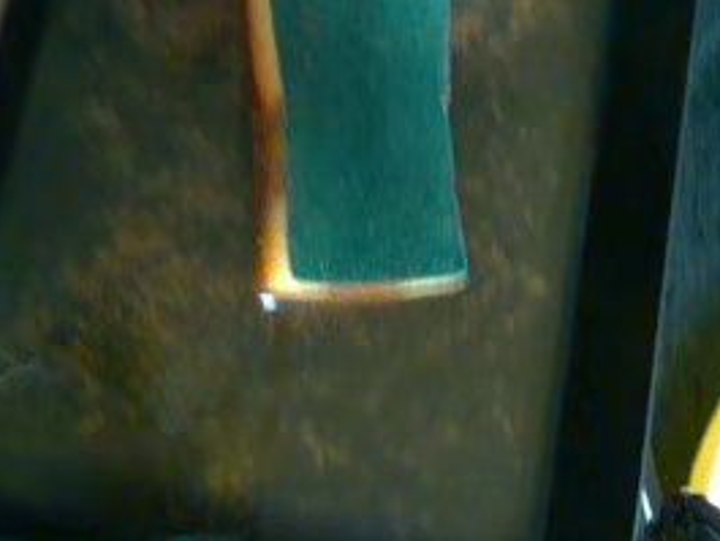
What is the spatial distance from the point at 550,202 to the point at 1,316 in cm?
16.8

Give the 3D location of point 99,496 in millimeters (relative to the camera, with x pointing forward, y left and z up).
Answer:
(236, 71, -61)

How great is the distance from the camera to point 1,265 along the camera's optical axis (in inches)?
9.18

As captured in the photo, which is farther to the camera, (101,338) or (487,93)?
(487,93)

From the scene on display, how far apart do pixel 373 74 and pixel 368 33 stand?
1.1 centimetres

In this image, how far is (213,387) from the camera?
248 millimetres

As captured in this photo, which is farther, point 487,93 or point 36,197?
point 487,93

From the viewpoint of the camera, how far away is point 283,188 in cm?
23.1

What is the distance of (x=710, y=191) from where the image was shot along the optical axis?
0.994ft

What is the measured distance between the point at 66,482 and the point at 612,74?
206mm

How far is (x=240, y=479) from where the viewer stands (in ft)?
0.813

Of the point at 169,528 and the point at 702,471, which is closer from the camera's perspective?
the point at 169,528

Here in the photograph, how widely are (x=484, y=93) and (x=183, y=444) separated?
0.462ft

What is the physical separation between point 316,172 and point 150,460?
0.299ft

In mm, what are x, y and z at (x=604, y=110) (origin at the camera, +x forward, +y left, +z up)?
(289, -77, 51)

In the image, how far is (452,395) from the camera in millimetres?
268

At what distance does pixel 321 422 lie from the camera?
256 millimetres

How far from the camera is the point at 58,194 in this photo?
240 millimetres

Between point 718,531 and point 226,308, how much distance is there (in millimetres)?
178

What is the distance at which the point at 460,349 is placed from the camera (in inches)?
10.64

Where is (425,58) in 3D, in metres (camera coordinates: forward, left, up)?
(0.244, -0.017, 0.058)
